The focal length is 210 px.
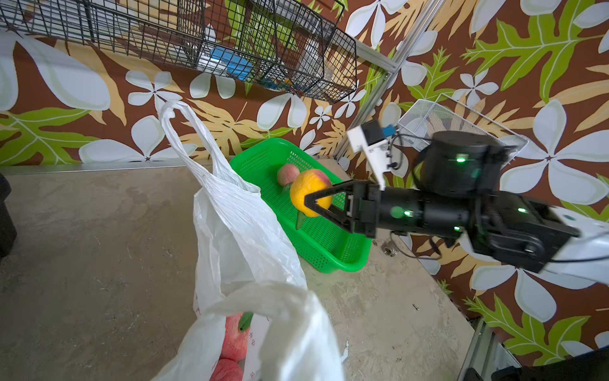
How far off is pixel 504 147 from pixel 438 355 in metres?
0.527

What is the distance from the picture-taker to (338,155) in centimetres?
100.3

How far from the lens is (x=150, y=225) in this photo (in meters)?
0.412

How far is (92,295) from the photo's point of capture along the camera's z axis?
1.025 feet

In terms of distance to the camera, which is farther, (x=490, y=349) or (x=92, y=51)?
(x=490, y=349)

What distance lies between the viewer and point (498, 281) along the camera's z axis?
2.091ft

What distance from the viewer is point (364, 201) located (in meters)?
0.271

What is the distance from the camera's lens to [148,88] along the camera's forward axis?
425 millimetres

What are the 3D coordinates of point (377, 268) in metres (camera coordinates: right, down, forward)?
(0.210, 0.209, 0.621)

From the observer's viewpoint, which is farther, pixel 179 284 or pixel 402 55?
pixel 402 55

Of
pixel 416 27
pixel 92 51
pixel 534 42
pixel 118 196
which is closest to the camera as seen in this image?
pixel 92 51

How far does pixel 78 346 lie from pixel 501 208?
0.530 meters

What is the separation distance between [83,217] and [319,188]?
415mm

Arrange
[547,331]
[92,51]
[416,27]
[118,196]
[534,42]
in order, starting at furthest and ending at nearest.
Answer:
1. [416,27]
2. [547,331]
3. [534,42]
4. [118,196]
5. [92,51]

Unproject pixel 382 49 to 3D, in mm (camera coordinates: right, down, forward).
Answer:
(257, -436, 702)

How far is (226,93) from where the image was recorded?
518mm

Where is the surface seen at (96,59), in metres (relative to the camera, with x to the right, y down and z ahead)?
(-0.352, -0.207, 0.353)

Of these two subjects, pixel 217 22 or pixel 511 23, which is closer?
pixel 217 22

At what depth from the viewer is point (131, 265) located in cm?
35.8

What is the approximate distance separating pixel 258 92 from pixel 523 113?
68.9 cm

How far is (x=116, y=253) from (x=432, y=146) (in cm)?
49.8

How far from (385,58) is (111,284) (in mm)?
868

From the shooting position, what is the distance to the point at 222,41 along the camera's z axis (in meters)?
0.433
